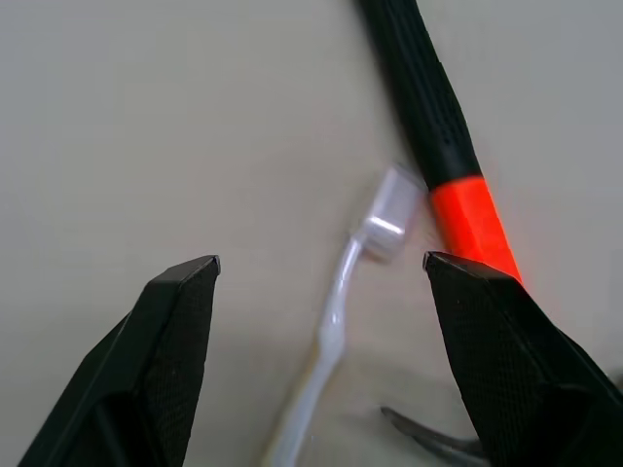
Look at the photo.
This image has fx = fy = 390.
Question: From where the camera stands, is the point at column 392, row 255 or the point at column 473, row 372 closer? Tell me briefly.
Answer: the point at column 473, row 372

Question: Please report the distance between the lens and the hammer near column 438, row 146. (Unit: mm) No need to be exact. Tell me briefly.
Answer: It's roughly 125 mm from the lens.

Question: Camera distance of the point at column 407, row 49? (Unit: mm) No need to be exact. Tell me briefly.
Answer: Maybe 131 mm.

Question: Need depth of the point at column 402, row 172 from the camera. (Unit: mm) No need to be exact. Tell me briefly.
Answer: That's 131 mm.

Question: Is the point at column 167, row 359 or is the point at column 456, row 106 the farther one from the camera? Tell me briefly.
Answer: The farther one is the point at column 456, row 106.

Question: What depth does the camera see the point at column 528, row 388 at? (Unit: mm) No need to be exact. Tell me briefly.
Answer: Somewhere near 60 mm.

